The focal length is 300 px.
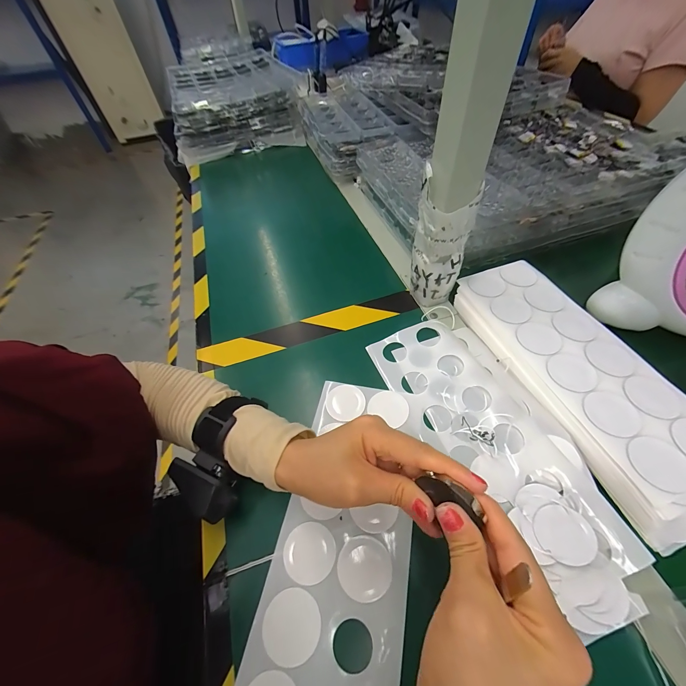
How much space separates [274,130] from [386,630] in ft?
3.085

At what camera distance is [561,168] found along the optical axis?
476 millimetres

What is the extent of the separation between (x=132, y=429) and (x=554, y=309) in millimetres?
448

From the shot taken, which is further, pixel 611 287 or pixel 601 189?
pixel 601 189

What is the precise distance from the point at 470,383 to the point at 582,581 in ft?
0.571

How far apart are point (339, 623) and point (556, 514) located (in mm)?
193

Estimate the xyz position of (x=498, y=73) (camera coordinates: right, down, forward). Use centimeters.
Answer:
(11.5, -20.0, 22.3)

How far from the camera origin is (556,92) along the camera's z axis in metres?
0.573

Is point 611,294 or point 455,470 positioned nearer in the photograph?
point 455,470

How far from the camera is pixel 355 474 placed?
0.641 feet

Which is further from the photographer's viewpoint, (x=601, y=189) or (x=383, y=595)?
(x=601, y=189)

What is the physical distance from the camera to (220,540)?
0.259m

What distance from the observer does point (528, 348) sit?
0.321m

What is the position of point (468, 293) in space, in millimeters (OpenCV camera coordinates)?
(159, -63, 380)

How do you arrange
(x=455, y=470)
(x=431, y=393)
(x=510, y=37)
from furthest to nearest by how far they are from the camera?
(x=431, y=393) → (x=510, y=37) → (x=455, y=470)

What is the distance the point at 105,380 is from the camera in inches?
9.03

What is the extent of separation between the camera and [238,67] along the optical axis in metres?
0.846

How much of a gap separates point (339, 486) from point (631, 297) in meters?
0.397

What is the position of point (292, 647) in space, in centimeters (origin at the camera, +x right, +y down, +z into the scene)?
(-3.7, 22.2, 21.9)

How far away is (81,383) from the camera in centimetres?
21.6

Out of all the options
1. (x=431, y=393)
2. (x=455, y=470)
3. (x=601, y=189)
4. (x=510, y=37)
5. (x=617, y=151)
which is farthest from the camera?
(x=617, y=151)

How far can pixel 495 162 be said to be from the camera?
19.40 inches

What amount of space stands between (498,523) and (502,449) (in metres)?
0.137
